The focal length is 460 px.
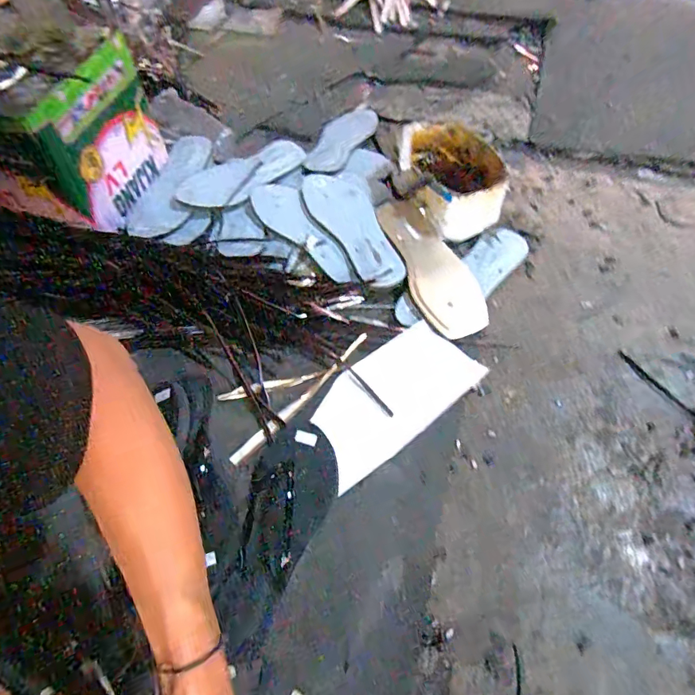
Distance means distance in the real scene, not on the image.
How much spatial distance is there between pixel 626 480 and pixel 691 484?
0.232 ft

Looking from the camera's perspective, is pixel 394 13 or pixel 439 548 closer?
pixel 439 548

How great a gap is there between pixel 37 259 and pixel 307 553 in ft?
1.539

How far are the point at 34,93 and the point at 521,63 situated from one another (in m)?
0.920

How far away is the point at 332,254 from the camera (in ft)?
2.315

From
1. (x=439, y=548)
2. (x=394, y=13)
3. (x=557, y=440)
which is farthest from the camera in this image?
(x=394, y=13)

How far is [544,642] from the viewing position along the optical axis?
0.447 meters

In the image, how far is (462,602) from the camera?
1.526 ft

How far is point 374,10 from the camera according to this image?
3.616 ft

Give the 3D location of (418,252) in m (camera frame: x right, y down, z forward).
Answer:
(0.106, -0.143, 0.704)

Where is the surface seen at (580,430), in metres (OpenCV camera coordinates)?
(0.284, 0.102, 0.569)

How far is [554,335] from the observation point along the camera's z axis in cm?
63.8

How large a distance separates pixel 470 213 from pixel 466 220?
0.014 m

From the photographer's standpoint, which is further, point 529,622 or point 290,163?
point 290,163

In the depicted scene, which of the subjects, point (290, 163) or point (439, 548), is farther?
point (290, 163)

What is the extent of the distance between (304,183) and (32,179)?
395 millimetres

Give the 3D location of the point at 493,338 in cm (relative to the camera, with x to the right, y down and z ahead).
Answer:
(19.8, -1.1, 63.2)

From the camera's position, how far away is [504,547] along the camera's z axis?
0.496m

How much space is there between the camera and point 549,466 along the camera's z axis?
21.52 inches

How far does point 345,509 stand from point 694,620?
352 millimetres

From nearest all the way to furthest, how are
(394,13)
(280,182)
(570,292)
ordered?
(570,292) → (280,182) → (394,13)

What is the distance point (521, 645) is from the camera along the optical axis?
44.6 centimetres

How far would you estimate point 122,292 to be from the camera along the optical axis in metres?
0.585
